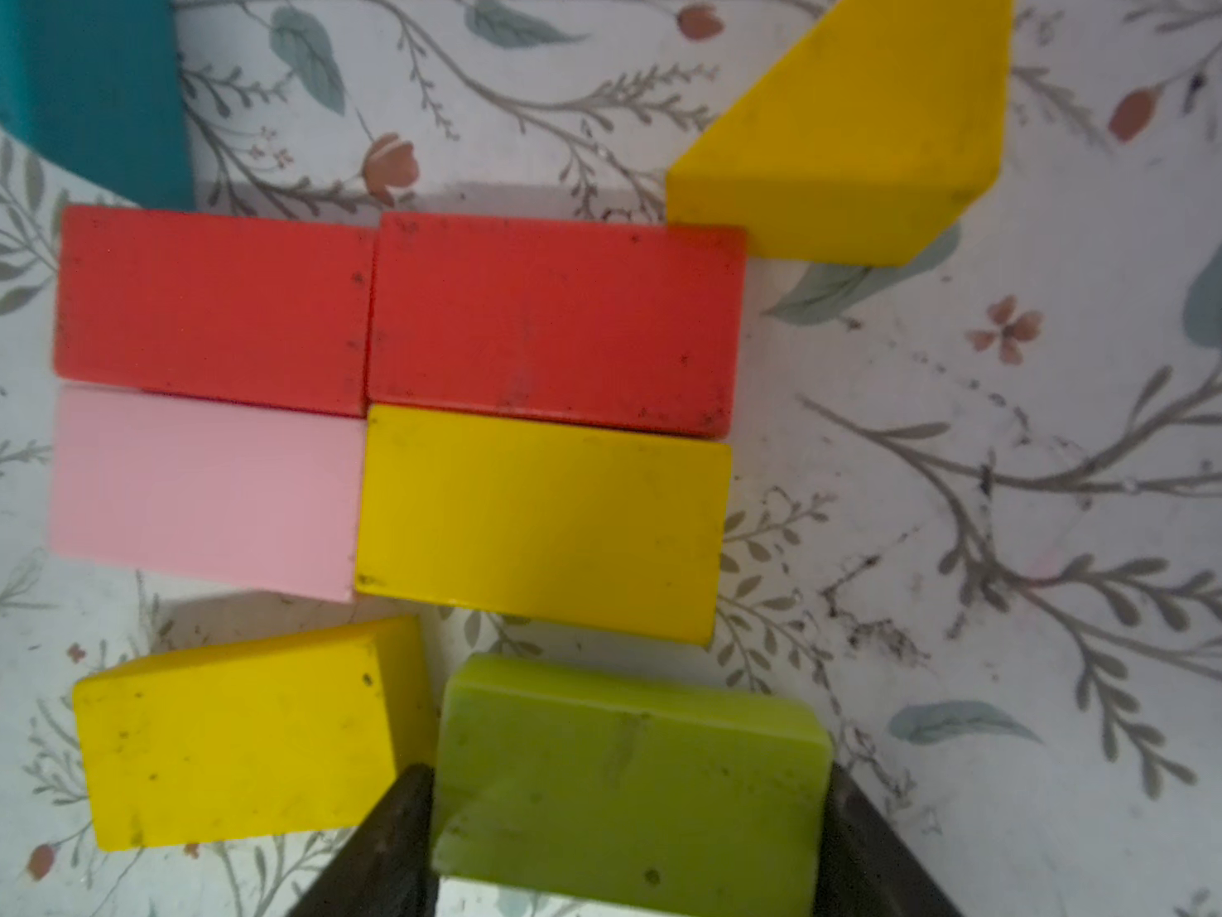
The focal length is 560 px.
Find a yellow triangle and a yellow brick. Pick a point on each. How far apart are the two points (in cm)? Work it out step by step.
Yellow triangle: at (858, 142), depth ≈ 6.9 cm
Yellow brick: at (537, 519), depth ≈ 9.0 cm
Offset in the image plane ≈ 6.2 cm
Depth offset = 9.0 - 6.9 = 2.1 cm
Total distance = √(offset in the image plane² + depth offset²) = √(6.2² + 2.1²) = 6.5 cm
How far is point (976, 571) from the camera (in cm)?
9.6
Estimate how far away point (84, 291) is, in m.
0.098
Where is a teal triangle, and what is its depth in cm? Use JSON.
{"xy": [49, 84], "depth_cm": 8.6}
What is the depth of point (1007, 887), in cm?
9.7
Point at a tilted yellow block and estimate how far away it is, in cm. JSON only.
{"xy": [238, 737], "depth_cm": 9.8}
